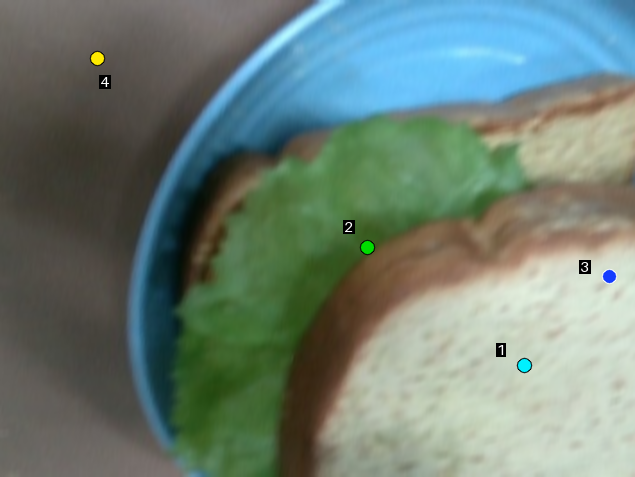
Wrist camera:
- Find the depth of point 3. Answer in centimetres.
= 16.3
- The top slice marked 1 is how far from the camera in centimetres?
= 16.9
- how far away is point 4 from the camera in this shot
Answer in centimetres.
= 17.3
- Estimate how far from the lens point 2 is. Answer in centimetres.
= 16.9
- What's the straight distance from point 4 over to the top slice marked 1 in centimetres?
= 13.0
